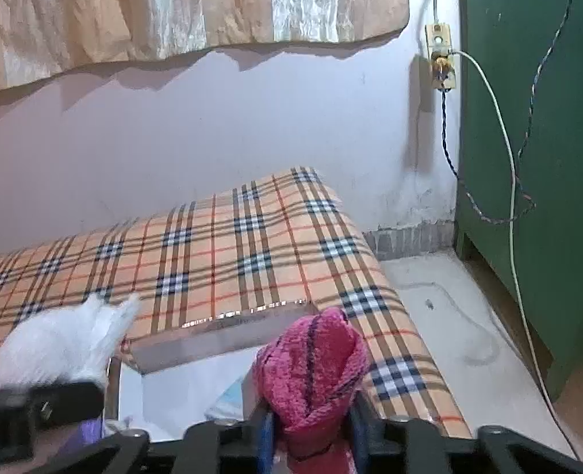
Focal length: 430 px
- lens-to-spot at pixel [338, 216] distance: 548 millimetres
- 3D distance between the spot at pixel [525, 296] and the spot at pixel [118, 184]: 989 millimetres
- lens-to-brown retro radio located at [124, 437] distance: not found
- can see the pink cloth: Y
